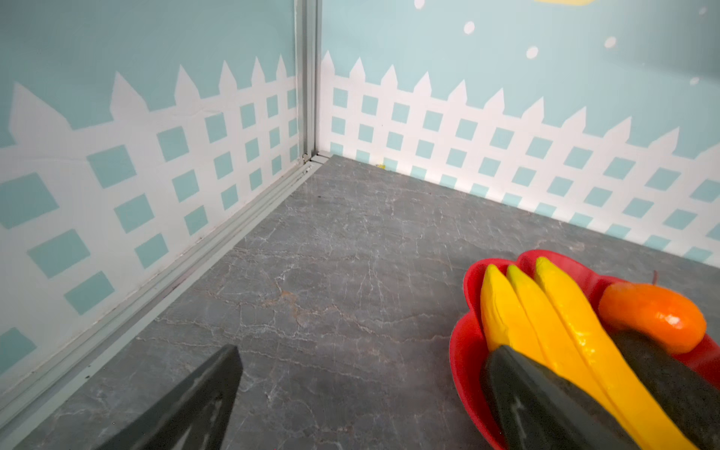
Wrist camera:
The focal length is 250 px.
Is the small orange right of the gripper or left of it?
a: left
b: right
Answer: b
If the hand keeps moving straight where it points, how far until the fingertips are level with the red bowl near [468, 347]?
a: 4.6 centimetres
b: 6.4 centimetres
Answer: b
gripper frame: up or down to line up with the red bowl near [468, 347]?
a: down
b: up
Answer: a
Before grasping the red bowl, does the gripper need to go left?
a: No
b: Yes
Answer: a
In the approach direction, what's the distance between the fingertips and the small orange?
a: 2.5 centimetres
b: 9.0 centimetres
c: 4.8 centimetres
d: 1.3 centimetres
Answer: b
